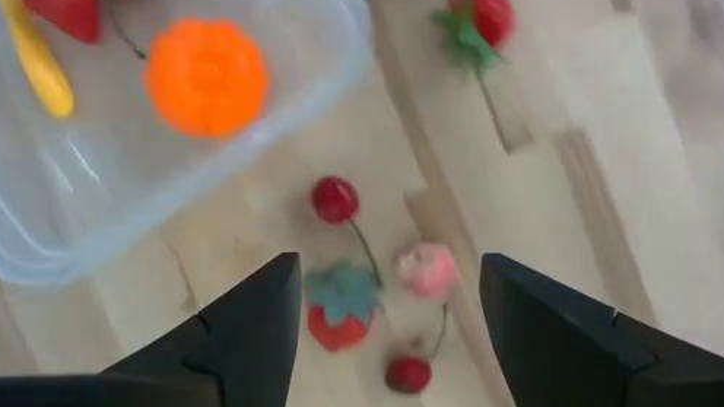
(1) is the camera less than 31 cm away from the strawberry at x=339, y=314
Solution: yes
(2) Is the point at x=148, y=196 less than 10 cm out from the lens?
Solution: no
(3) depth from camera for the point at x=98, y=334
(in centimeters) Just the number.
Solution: 24.5
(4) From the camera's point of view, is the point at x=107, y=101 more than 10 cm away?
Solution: yes
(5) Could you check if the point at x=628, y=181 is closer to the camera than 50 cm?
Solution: yes
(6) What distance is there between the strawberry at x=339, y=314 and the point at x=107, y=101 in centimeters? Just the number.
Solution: 15.7
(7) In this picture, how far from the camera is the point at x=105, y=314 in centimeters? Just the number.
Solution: 24.5
